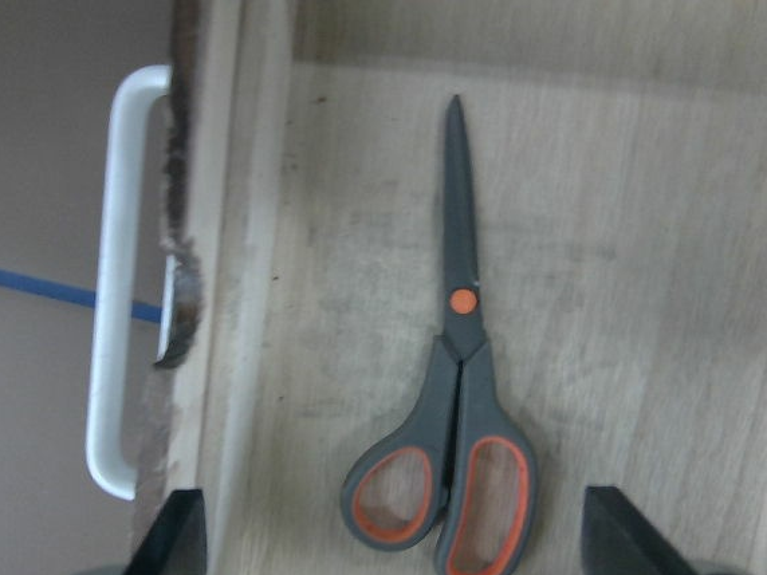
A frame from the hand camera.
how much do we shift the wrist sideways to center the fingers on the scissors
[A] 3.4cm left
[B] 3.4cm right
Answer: B
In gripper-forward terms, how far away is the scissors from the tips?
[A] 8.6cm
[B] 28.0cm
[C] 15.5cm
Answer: A
